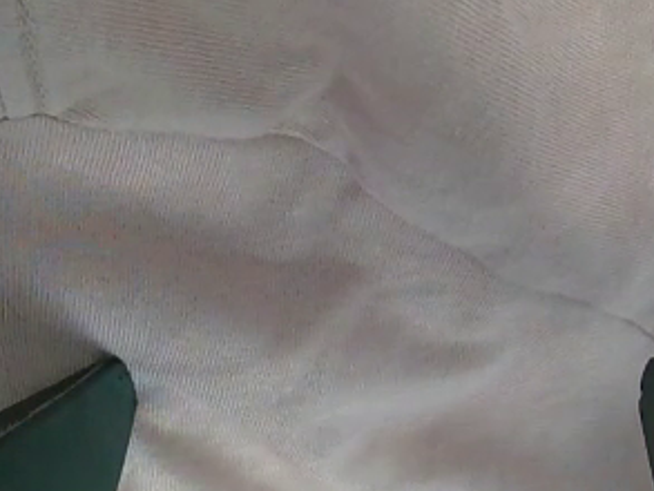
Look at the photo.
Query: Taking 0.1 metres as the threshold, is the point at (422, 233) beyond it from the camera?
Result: Yes
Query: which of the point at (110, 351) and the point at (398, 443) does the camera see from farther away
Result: The point at (398, 443), I'd say.
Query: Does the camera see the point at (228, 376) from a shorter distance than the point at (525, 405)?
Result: Yes
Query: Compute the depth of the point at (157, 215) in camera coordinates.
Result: Maybe 0.137 metres.
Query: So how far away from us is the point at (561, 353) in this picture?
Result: Its depth is about 0.184 metres.
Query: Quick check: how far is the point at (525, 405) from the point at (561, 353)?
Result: Approximately 0.014 metres.
